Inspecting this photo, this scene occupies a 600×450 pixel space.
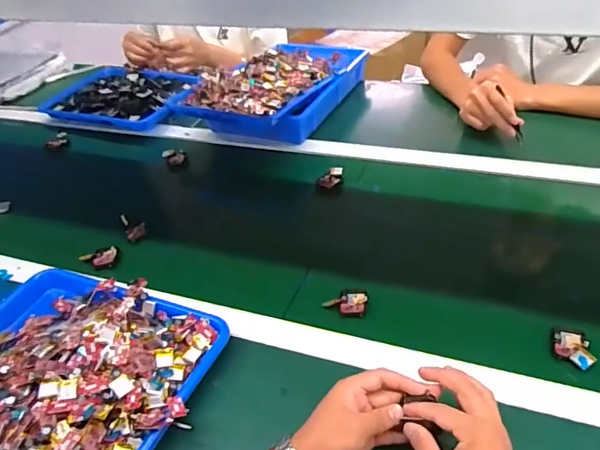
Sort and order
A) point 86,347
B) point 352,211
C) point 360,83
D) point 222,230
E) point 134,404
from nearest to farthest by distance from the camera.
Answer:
point 134,404, point 86,347, point 352,211, point 360,83, point 222,230

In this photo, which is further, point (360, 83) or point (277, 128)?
point (360, 83)

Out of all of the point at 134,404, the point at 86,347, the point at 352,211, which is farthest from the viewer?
the point at 352,211

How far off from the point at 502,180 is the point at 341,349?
83.2 centimetres

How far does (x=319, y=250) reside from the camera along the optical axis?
2.721 ft

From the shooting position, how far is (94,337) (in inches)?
22.01

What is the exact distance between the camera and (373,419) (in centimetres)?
43.6

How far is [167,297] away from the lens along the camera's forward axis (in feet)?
2.132

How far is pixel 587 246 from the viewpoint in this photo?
1.147m

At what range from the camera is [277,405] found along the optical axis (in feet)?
1.797

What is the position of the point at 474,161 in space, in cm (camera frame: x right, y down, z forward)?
(31.1, -11.2, 84.7)

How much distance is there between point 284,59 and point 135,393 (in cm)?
70.4

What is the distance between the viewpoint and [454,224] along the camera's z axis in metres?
0.834

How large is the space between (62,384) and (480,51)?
0.988m

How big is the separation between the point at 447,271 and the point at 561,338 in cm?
31.7

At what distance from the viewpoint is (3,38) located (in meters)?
1.867

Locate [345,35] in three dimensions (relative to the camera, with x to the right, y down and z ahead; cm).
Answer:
(22.2, -88.3, 235.7)

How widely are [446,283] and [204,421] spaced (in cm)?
49.8

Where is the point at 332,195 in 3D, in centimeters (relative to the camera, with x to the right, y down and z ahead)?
(5.9, -4.9, 83.8)

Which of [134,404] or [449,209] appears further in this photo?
[449,209]

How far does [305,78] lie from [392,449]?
0.722 m

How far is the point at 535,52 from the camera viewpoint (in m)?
0.966
